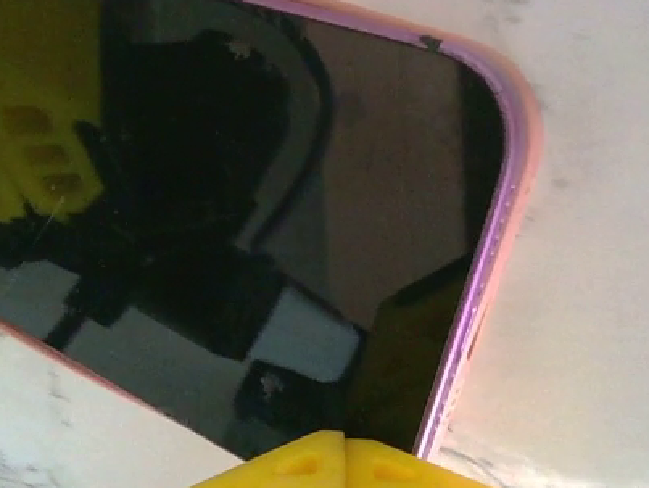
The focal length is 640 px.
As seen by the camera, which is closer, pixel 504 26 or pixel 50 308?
pixel 504 26

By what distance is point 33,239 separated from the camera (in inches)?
4.80

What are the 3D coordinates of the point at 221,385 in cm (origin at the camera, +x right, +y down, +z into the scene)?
(-1.8, 2.5, 11.2)

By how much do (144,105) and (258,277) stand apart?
0.034 meters

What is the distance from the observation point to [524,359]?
0.317 feet

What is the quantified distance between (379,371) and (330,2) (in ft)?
0.187

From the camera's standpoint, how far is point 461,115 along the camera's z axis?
0.084m

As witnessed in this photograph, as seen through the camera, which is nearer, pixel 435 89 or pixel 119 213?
pixel 435 89

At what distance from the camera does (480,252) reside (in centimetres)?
8.6

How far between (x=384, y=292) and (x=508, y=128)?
2.9 cm

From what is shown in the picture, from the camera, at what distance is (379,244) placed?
0.303 feet

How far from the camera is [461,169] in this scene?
0.085m

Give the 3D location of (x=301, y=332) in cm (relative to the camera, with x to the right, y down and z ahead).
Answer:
(-0.4, 1.4, 10.2)

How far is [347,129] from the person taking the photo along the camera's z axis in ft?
0.298

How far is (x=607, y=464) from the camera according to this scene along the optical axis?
3.74 inches

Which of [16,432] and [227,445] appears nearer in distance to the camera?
[227,445]

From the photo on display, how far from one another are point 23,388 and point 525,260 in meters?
0.116
